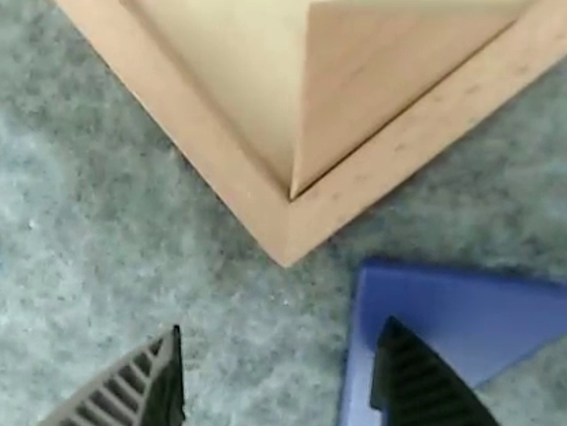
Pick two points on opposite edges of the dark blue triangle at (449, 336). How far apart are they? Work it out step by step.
Physical size ≈ 2.9 cm
Endpoints: (405, 261), (478, 384)
Apparent size = sqrt((478 - 405)^2 + (384 - 261)^2) = 143 px
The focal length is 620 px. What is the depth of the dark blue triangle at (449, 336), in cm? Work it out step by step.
Distance from the camera = focal length * physical size / apparent size = 620 * 2.9 / 143 = 12.6 cm
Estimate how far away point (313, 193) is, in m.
0.110
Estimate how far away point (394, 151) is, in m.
0.106
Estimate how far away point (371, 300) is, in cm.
12.0
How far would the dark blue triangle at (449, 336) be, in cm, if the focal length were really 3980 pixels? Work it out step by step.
Distance from the camera = focal length * physical size / apparent size = 3980 * 2.9 / 143 = 80.7 cm
